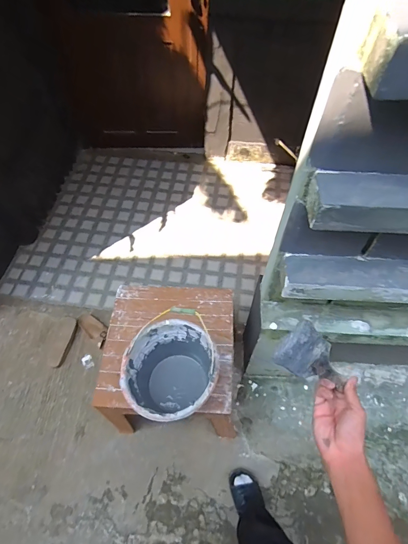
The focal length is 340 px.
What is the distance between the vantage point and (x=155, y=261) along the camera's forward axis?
76.13 inches

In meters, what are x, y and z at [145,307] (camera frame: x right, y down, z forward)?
(-0.220, 0.133, 1.259)

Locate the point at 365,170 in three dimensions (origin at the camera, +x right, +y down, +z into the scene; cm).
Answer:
(32.3, -20.3, 67.6)

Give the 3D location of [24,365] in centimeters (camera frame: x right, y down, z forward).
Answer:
(-84.7, 44.2, 158.9)

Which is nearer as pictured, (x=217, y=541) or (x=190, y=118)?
(x=217, y=541)

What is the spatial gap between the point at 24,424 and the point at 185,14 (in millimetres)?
2233

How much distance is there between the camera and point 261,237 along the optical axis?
1.98 metres

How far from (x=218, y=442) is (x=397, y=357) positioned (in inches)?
33.75

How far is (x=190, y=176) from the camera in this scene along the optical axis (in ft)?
7.66

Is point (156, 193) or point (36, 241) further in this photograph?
point (156, 193)

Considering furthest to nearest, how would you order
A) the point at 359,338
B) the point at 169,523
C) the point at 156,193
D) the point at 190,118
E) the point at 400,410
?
the point at 190,118 > the point at 156,193 > the point at 400,410 > the point at 169,523 > the point at 359,338

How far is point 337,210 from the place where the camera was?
2.085 ft

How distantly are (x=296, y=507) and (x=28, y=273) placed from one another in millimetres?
1707

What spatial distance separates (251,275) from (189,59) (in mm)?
1362

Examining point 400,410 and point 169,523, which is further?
point 400,410

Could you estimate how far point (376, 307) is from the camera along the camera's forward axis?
1.13 meters

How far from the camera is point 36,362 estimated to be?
160.1 centimetres

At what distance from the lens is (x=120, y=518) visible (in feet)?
4.20

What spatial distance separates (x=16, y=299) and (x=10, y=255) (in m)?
0.30

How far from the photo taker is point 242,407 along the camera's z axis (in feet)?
4.84

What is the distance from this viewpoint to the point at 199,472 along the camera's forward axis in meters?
1.34

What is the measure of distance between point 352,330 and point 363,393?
0.56 meters

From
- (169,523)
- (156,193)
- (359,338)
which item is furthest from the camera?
(156,193)
